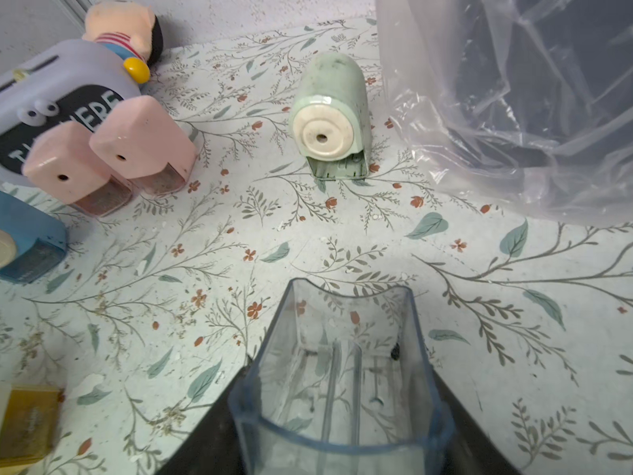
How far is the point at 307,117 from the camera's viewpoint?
0.634ft

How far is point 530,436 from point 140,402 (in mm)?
263

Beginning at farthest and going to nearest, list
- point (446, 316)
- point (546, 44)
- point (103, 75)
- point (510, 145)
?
point (103, 75) > point (446, 316) > point (510, 145) > point (546, 44)

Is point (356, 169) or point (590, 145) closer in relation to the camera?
point (590, 145)

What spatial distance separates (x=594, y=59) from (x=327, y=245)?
0.185 m

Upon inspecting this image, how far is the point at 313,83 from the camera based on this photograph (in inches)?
7.53

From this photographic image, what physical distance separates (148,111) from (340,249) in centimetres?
24.0

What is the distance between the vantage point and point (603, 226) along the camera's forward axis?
0.170 meters

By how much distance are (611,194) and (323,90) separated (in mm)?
187

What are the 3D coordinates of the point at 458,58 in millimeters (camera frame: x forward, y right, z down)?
(150, 85, -99)

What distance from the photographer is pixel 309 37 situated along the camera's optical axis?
1.399 ft

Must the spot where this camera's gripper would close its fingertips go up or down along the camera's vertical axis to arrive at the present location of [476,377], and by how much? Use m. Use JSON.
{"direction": "down", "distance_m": 0.031}

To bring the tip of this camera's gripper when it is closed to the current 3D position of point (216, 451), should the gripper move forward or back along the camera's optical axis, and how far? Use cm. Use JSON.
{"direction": "back", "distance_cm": 2.2}

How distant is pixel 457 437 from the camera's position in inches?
2.60

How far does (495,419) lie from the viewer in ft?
0.475

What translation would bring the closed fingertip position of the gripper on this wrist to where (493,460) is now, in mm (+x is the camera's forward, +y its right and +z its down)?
(-39, 32, -3)

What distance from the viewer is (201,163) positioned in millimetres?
346

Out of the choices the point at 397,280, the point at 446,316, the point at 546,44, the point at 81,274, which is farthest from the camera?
the point at 81,274

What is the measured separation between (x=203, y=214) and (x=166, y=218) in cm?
4.9

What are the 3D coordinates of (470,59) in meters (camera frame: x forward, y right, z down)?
(0.144, 0.089, -0.095)

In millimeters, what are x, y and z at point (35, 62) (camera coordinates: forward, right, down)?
(373, -365, -213)

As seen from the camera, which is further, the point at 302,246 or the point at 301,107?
the point at 302,246

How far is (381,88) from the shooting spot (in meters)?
0.314

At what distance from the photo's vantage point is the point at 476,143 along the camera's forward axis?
17.0cm

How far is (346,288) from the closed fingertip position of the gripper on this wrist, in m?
0.115

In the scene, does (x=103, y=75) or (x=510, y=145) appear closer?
(x=510, y=145)

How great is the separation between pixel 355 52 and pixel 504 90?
0.295 meters
